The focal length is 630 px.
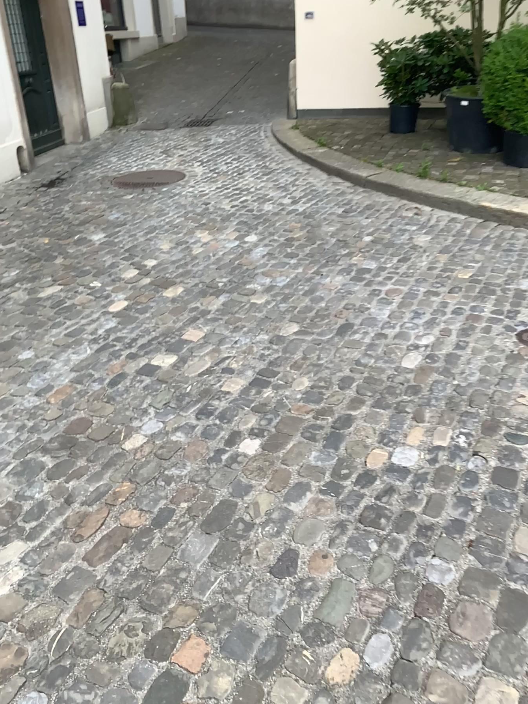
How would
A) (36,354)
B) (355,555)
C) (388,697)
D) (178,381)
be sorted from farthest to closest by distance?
(36,354)
(178,381)
(355,555)
(388,697)

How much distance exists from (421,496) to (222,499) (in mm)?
650

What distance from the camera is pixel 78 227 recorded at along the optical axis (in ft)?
16.0

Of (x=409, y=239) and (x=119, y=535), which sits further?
(x=409, y=239)

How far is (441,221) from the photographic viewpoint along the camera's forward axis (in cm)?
449

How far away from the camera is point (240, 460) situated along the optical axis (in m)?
2.28

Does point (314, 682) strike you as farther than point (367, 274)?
No

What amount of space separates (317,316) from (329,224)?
1401 millimetres

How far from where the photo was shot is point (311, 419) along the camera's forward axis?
8.11 feet

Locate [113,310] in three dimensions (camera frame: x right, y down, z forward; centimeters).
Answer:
(-83, -23, 346)

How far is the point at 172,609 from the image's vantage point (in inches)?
67.8

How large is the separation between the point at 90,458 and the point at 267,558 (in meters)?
0.83

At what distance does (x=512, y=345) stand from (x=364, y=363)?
69 centimetres

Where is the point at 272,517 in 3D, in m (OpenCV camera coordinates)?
(0.03, 0.53, 2.01)

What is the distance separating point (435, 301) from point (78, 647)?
2.44 metres

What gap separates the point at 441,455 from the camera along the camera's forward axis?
223cm

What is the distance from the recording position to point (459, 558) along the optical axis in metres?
1.83

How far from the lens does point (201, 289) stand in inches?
144

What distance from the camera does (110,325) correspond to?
3301 mm

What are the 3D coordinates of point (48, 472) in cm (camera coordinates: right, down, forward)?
(-77, 43, 227)

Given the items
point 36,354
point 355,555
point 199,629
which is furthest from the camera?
point 36,354

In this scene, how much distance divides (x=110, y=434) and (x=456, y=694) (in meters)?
1.51

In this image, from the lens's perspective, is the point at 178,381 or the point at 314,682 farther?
the point at 178,381
